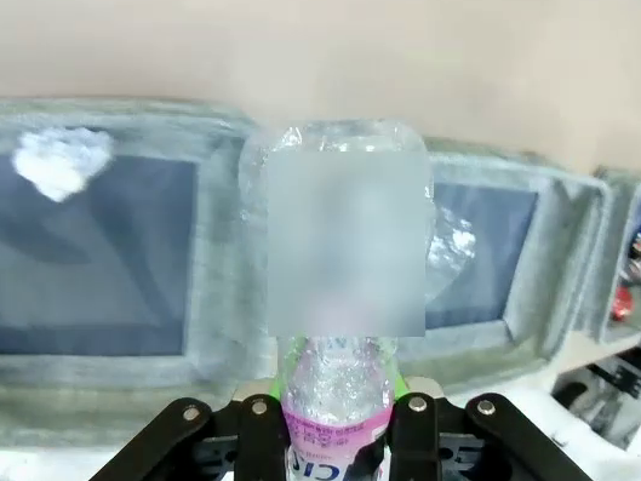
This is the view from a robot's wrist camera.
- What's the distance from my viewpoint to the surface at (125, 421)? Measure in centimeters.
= 28.4
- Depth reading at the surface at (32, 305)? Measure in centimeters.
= 28.1
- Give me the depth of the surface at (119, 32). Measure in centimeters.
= 25.3
